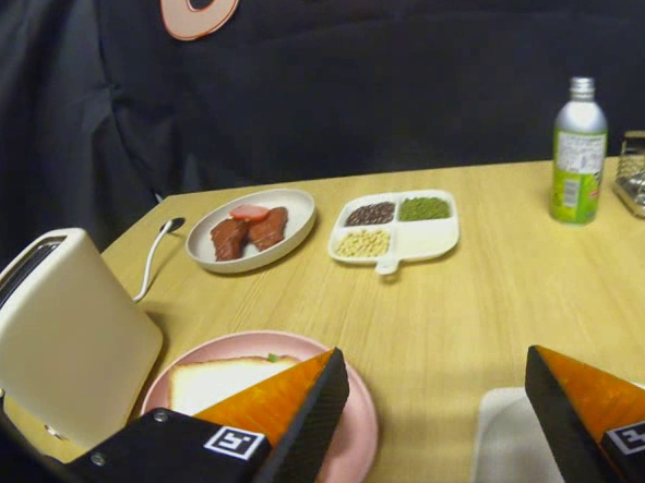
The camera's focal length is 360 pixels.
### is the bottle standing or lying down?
Standing upright.

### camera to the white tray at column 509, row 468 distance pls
16.9 centimetres.

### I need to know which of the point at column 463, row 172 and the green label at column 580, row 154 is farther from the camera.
The point at column 463, row 172.

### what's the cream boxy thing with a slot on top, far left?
A toaster.

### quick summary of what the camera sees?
A gripper over a light wooden table with a toaster, a sandwich on a pink plate, a dish of meat, a divided dish of beans and a green and silver bottle.

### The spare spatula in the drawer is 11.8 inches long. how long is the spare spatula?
The spare spatula is 11.8 inches long.

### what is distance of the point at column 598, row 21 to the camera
37.3 centimetres.

